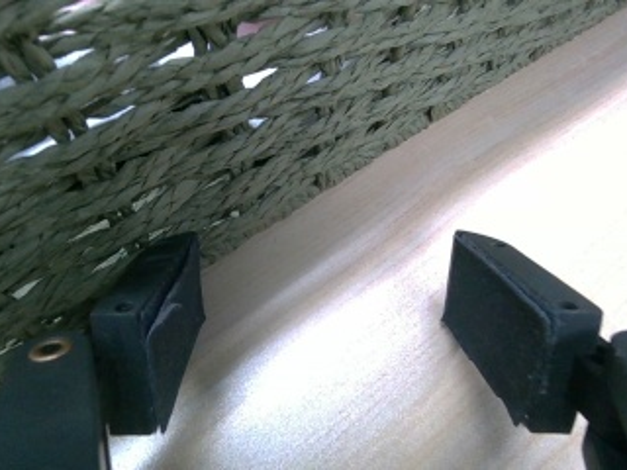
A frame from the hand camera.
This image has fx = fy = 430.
1. How far back from the lens is pixel (253, 261) in m? Tell me briefly.
Somewhere near 0.123 m.
2. Quick one: depth of pixel (128, 343) in m? Tell me briefly.
It's roughly 0.065 m from the lens.
3. Is pixel (277, 255) nearer than 0.09 m to the camera or not? True or false?
False.
